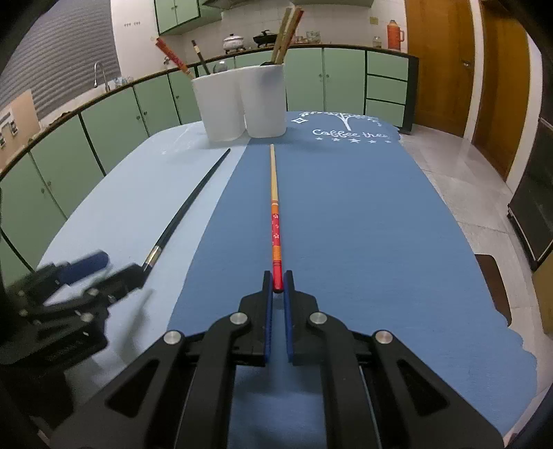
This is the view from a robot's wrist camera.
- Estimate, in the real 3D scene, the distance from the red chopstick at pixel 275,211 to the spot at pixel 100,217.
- ~26.1 centimeters
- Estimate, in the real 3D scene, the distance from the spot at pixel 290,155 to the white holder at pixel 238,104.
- ~13.4 centimeters
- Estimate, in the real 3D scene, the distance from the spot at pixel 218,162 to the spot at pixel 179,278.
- ~18.0 centimeters
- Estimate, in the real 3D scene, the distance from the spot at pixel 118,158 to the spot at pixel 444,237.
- ~174.7 centimeters
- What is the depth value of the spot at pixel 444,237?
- Looks like 15.2 centimeters.
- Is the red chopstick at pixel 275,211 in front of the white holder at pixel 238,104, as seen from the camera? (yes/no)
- yes
